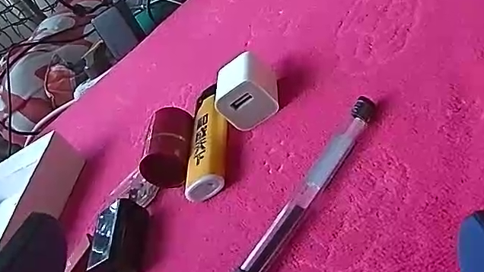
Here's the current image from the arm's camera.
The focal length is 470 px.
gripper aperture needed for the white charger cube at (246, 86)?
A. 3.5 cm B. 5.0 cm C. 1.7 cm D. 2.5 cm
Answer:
A
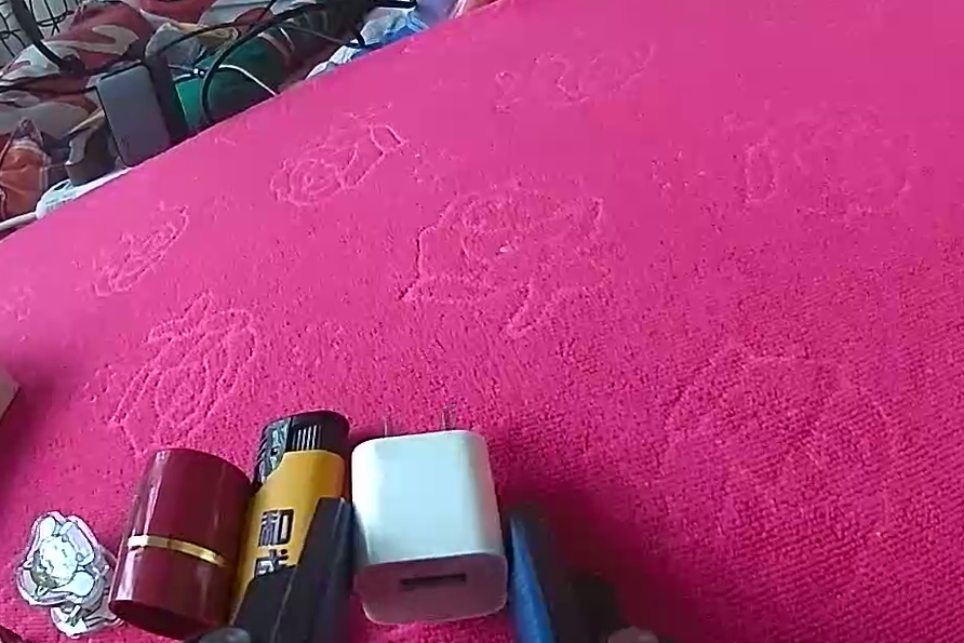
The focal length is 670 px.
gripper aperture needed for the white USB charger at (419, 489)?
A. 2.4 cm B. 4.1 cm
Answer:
A
